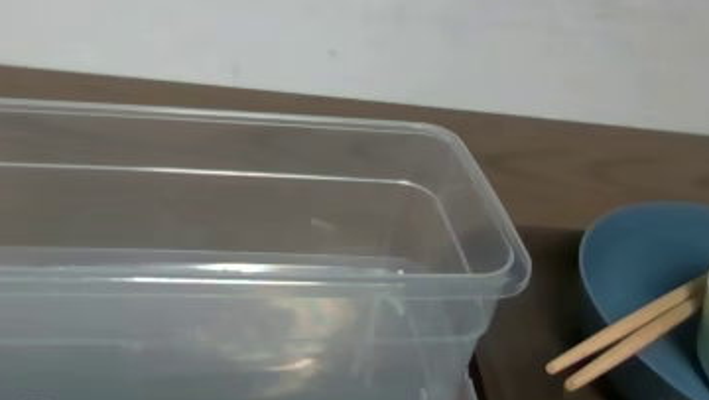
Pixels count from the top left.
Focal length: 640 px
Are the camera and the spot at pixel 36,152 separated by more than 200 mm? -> yes
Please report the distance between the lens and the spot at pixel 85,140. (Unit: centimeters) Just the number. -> 31.7
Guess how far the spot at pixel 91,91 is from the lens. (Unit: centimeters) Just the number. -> 56.7
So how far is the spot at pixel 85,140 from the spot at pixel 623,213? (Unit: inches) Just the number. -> 12.3
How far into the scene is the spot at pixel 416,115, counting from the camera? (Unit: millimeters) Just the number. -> 605
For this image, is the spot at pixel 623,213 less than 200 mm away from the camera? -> no
